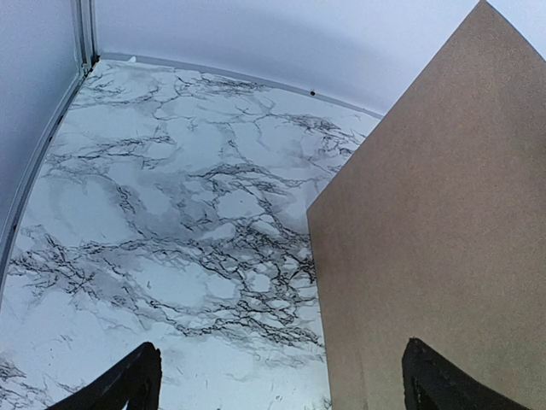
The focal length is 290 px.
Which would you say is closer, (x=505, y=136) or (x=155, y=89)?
(x=505, y=136)

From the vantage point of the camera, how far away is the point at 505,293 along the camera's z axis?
0.403 feet

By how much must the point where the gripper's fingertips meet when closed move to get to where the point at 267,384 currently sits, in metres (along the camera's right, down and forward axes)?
(-0.012, 0.128, 0.170)

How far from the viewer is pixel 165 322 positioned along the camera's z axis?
26.1 centimetres

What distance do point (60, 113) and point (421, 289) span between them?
0.532 metres

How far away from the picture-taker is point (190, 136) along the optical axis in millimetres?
371

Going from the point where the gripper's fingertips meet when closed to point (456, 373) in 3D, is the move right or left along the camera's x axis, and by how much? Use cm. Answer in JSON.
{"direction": "right", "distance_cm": 5.1}

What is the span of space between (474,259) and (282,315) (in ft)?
0.702

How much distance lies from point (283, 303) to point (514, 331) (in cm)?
23.8

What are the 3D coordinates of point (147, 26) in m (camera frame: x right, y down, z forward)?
(-0.220, -0.310, 0.382)

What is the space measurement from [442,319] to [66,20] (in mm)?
598

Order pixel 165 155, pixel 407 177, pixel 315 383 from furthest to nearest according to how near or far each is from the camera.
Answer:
pixel 165 155 > pixel 315 383 > pixel 407 177

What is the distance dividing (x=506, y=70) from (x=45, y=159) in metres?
0.462

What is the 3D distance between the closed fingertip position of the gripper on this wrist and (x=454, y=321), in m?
0.129

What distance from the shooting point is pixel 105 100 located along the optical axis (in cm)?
35.0

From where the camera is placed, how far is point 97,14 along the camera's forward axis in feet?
1.124

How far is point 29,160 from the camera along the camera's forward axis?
0.308 metres

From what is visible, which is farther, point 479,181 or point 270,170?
point 270,170

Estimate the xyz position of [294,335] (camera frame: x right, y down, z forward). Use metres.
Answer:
(0.018, 0.137, 0.298)

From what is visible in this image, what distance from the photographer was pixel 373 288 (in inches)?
9.24

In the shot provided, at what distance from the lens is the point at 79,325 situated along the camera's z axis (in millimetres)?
226

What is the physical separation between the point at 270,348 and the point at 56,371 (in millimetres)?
228

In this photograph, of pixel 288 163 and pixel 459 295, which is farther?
pixel 288 163

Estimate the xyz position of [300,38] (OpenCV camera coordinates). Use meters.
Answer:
(0.038, -0.290, 0.427)

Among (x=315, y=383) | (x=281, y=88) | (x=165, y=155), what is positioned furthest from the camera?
(x=281, y=88)

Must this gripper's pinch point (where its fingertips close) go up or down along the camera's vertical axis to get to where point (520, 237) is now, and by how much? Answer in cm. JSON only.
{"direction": "up", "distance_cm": 3.9}

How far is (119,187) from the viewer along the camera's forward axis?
12.03 inches
